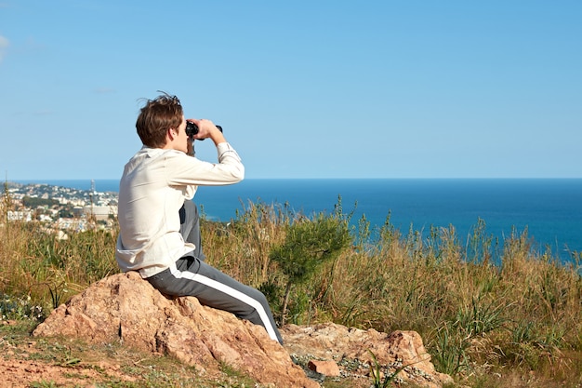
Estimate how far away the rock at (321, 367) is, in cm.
481.2
